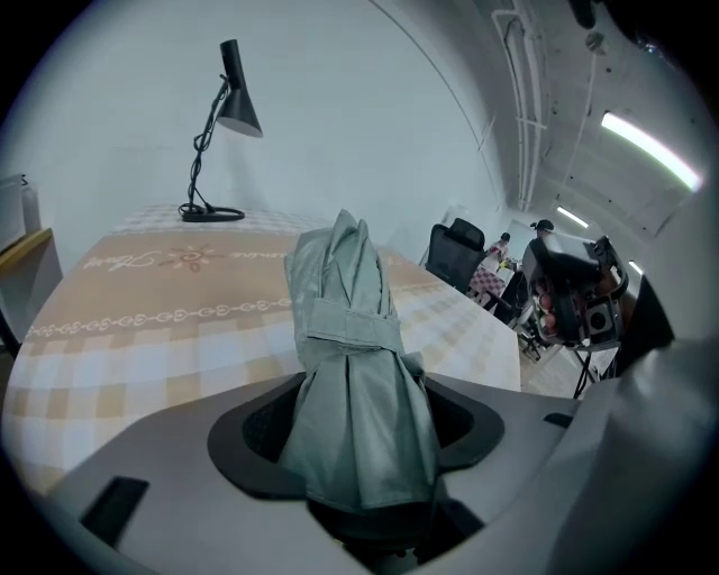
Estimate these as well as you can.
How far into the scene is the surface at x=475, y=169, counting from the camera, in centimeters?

Roughly 157.0 cm

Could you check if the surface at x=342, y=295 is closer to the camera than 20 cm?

Yes

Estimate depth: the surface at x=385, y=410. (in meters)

Roughly 0.076 m

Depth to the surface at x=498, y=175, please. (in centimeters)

Roughly 200.8 cm

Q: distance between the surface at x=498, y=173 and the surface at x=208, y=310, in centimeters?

Roughly 358.4 cm

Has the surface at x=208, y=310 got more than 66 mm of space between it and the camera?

Yes

